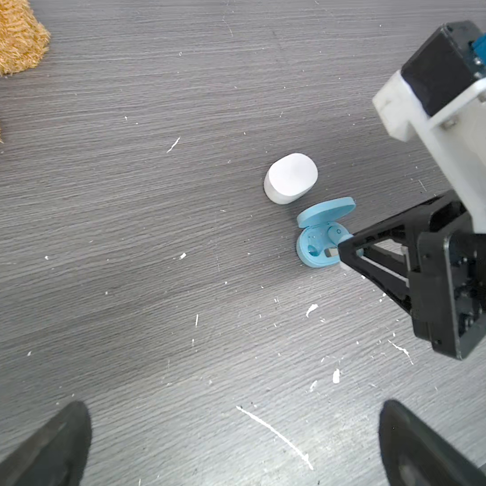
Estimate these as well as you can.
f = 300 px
Is the blue case at column 315, row 247 less than 30 centimeters from where the fingers end? Reply YES or NO.
YES.
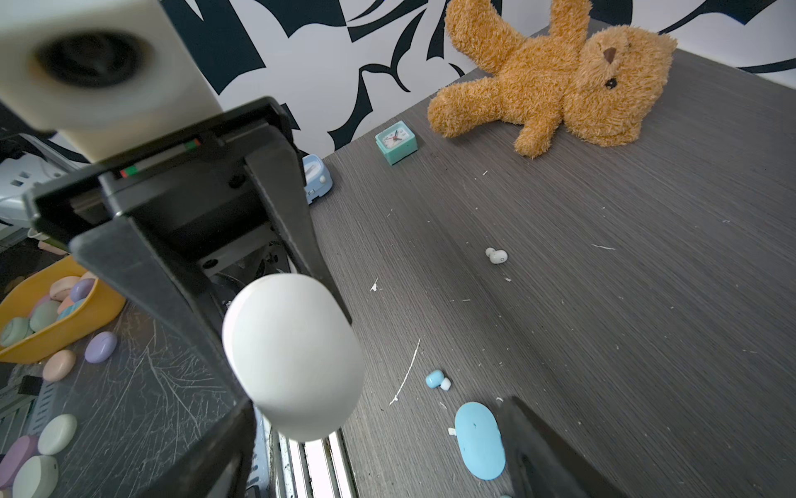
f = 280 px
Is the blue charging case at column 479, row 440 less than 36 centimeters from where the fingers end? Reply YES or NO.
YES.
